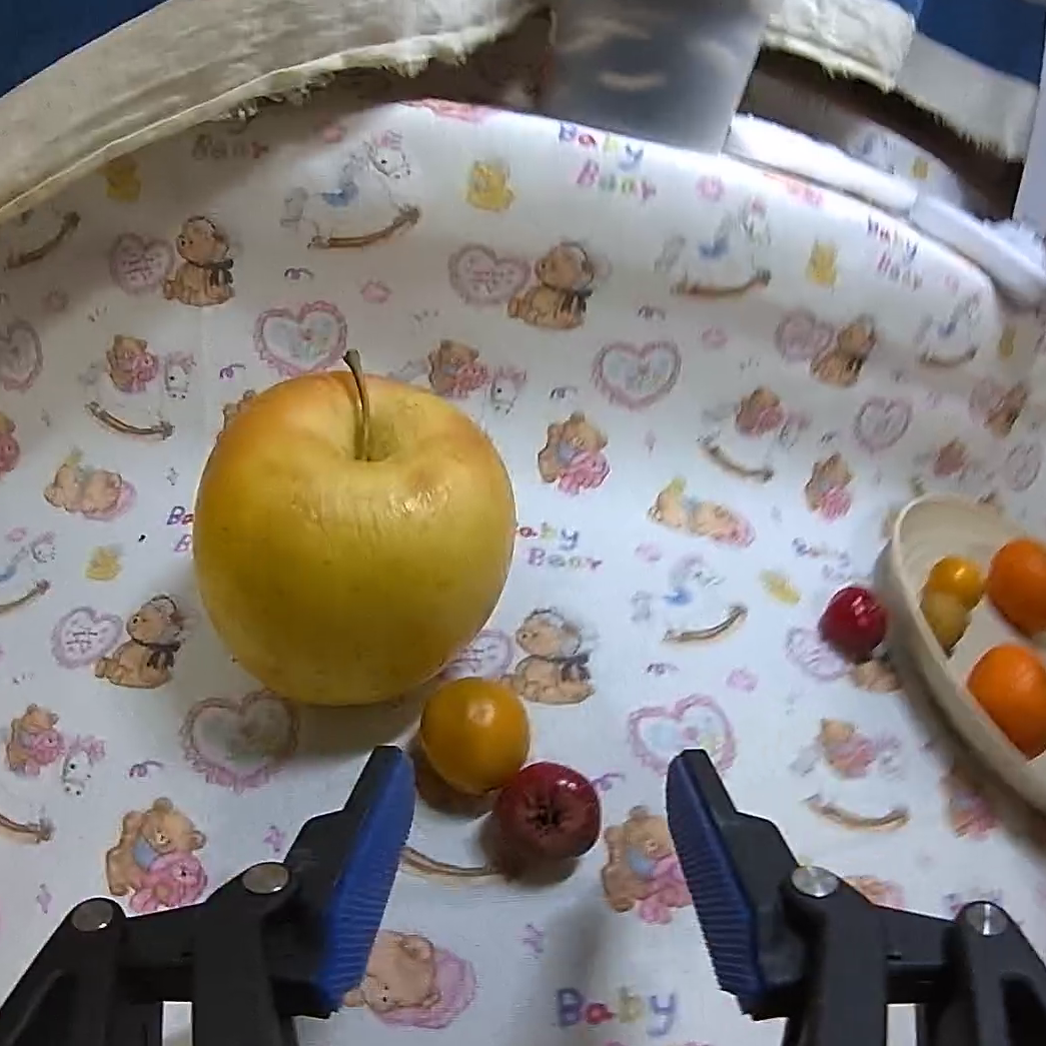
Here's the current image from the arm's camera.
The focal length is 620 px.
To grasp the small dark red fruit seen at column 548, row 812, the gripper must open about 2.5 cm.
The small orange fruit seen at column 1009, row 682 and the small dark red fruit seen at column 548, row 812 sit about 17.1 cm from each other.
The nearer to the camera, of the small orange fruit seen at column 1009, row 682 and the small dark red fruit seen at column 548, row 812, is the small dark red fruit.
